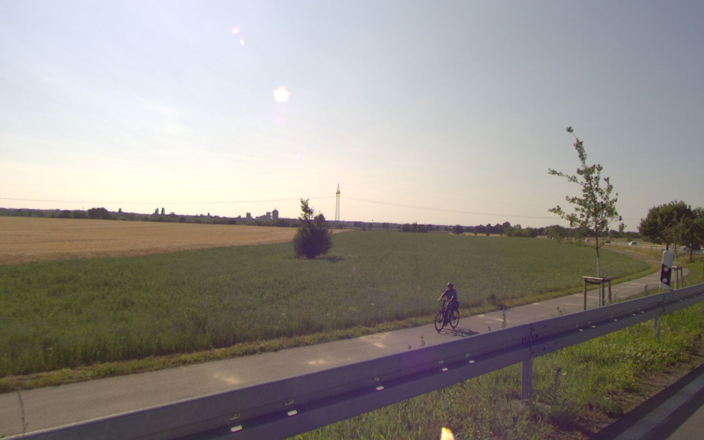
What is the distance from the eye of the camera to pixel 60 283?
66.6ft

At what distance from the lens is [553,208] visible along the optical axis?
15660 millimetres

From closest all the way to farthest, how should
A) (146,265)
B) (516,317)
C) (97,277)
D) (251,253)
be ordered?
(516,317) → (97,277) → (146,265) → (251,253)

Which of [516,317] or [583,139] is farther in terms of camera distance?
[516,317]

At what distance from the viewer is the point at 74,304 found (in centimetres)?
1697

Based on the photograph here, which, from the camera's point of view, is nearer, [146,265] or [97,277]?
[97,277]

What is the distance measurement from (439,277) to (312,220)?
72.1ft

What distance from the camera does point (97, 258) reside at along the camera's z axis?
37.1 meters

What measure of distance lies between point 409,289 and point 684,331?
20236 mm

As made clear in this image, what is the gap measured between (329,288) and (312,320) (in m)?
9.32

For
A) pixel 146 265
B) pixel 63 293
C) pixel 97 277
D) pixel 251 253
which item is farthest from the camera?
pixel 251 253

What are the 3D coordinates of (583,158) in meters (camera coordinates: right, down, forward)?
(6.95, -1.78, 15.20)

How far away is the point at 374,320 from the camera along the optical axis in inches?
755

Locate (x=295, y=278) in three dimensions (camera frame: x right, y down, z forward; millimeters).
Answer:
(-3434, 3394, 29680)

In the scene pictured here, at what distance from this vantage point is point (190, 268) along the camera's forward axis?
113 ft

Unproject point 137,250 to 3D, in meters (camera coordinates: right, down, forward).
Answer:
(-21.38, 2.97, 48.52)

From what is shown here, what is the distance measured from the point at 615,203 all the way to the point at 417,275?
2474 cm

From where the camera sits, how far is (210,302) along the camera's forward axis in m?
18.0

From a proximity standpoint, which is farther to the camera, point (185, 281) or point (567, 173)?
point (185, 281)

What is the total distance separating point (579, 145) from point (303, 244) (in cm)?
4239

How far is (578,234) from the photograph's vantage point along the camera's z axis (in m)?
15.0

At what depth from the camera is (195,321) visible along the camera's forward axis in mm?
14375

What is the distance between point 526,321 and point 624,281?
28348 millimetres
